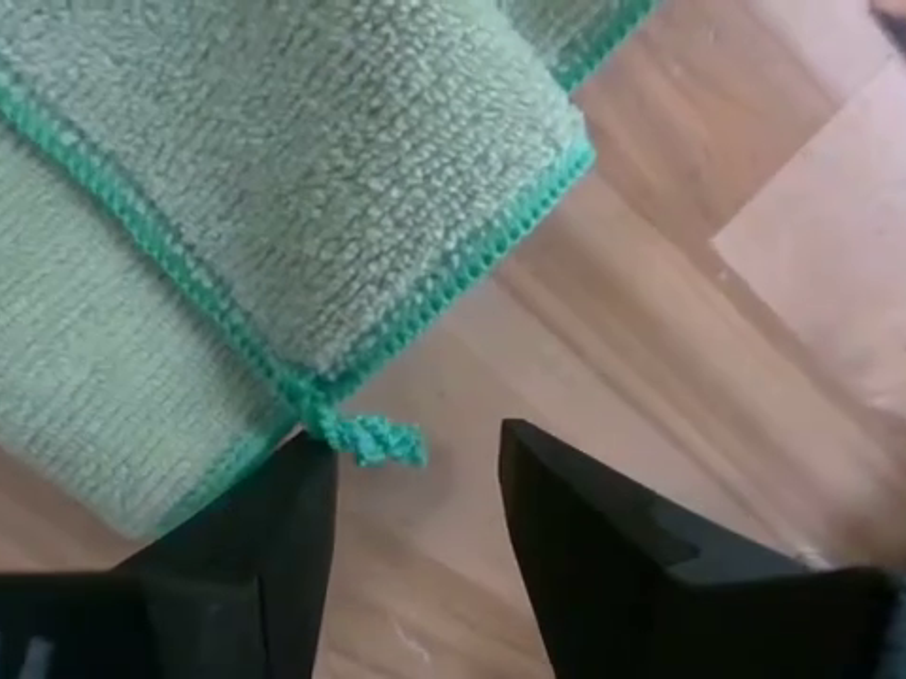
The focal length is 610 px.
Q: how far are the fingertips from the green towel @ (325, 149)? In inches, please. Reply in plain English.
The distance from the fingertips to the green towel @ (325, 149) is 2.1 in.
